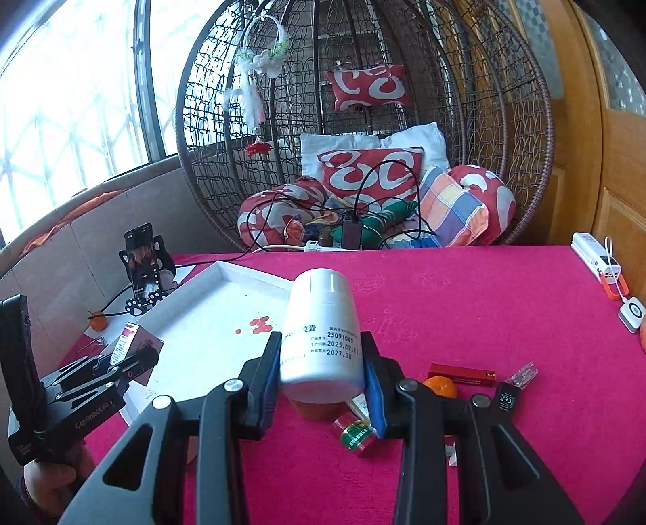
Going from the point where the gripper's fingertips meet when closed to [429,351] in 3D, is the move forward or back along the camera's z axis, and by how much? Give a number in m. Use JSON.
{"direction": "forward", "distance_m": 0.144}

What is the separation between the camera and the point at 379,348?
29.4 centimetres

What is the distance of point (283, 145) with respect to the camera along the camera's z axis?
0.88 metres

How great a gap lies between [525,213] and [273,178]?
2.638 feet

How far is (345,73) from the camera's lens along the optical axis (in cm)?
74.1

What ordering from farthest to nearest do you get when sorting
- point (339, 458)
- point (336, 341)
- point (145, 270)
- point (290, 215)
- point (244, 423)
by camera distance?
point (290, 215) → point (145, 270) → point (339, 458) → point (336, 341) → point (244, 423)

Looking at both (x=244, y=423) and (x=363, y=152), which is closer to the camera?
(x=244, y=423)

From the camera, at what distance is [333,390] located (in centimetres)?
8.9

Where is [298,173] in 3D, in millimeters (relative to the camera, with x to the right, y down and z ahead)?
(-87, -390, 920)

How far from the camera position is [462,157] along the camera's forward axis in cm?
69.9

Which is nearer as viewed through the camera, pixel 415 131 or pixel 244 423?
pixel 244 423

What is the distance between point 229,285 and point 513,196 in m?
0.64

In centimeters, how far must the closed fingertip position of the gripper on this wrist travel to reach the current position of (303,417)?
15.3

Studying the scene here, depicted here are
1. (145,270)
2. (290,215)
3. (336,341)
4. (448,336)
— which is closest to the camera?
(336,341)

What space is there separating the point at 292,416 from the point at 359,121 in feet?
3.51

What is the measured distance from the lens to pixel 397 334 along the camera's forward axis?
0.31 meters

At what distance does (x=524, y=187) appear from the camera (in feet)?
1.40

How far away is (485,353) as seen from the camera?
0.24 m

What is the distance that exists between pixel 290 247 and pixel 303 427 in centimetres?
40.2

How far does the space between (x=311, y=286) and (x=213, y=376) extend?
0.25 m

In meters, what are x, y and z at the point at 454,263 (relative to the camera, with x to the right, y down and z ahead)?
(0.241, -0.016, 0.403)

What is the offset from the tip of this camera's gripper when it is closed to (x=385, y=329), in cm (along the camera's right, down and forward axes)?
(8.5, 3.8, 18.8)

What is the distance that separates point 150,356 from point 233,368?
0.14 metres

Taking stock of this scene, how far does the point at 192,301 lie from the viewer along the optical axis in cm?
42.7

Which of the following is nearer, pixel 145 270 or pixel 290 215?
pixel 145 270

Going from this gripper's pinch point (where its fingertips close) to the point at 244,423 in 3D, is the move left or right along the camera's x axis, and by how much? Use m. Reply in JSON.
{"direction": "left", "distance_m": 0.023}

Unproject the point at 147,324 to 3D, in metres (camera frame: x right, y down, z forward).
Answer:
(-0.303, 0.091, 0.353)
